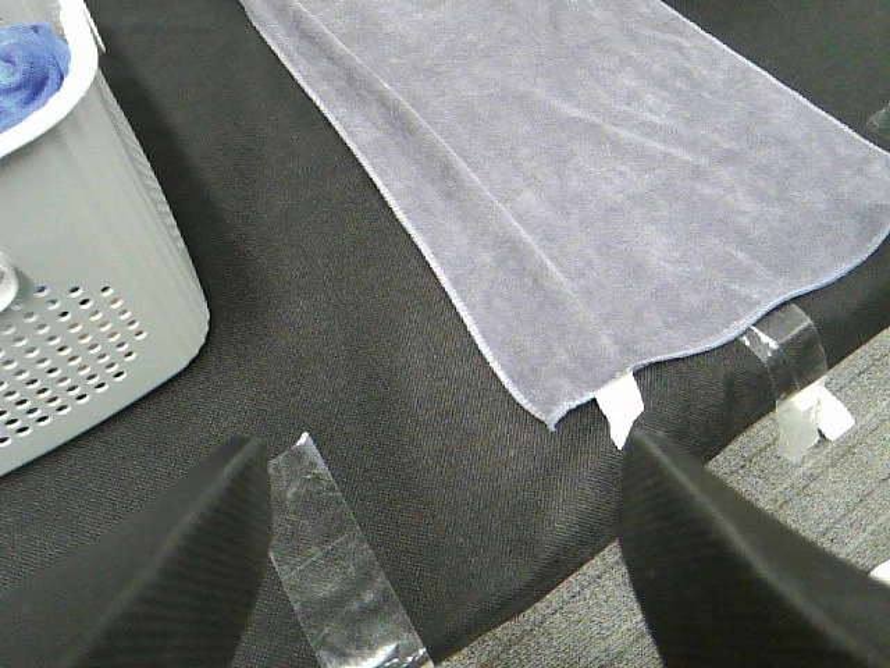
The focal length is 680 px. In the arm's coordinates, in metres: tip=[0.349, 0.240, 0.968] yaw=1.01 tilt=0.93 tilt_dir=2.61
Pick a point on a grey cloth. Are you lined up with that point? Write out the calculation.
Grey cloth: at (613, 191)
Spot straight below the gripper: (453, 643)
Gap right in the picture ~ 0.110 m
Gap up in the picture ~ 0.274 m
Picture right, in the arm's axes = (cos(yaw), sin(yaw)) = (cos(1.01), sin(1.01)) = (0.532, 0.847)
Picture up, in the arm's axes = (-sin(yaw), cos(yaw)) = (-0.847, 0.532)
Move = gap right * picture right + gap up * picture up = 0.110 * (0.532, 0.847) + 0.274 * (-0.847, 0.532) = (-0.174, 0.239) m
Target = tip + move = (0.349, 0.240) + (-0.174, 0.239) = (0.175, 0.479) m
Distance to move = sqrt((-0.174)**2 + 0.239**2) = 0.296 m
Lined up (within 0.02 m)? 0.296 >= 0.02, so no
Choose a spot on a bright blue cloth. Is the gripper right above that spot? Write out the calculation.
Bright blue cloth: at (35, 56)
Spot straight below the gripper: (453, 643)
Gap right in the picture ~ -0.258 m
Gap up in the picture ~ 0.324 m
Picture right, in the arm's axes = (cos(yaw), sin(yaw)) = (cos(1.01), sin(1.01)) = (0.532, 0.847)
Picture up, in the arm's axes = (-sin(yaw), cos(yaw)) = (-0.847, 0.532)
Move = gap right * picture right + gap up * picture up = -0.258 * (0.532, 0.847) + 0.324 * (-0.847, 0.532) = (-0.412, -0.046) m
Target = tip + move = (0.349, 0.240) + (-0.412, -0.046) = (-0.063, 0.194) m
Distance to move = sqrt((-0.412)**2 + (-0.046)**2) = 0.415 m
Lined up (within 0.02 m)? 0.415 >= 0.02, so no
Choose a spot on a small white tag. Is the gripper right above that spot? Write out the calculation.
Small white tag: at (619, 400)
Spot straight below the gripper: (453, 643)
Gap right in the picture ~ 0.092 m
Gap up in the picture ~ 0.119 m
Picture right, in the arm's axes = (cos(yaw), sin(yaw)) = (cos(1.01), sin(1.01)) = (0.532, 0.847)
Picture up, in the arm's axes = (-sin(yaw), cos(yaw)) = (-0.847, 0.532)
Move = gap right * picture right + gap up * picture up = 0.092 * (0.532, 0.847) + 0.119 * (-0.847, 0.532) = (-0.052, 0.141) m
Target = tip + move = (0.349, 0.240) + (-0.052, 0.141) = (0.297, 0.381) m
Distance to move = sqrt((-0.052)**2 + 0.141**2) = 0.150 m
Lined up (within 0.02 m)? 0.150 >= 0.02, so no
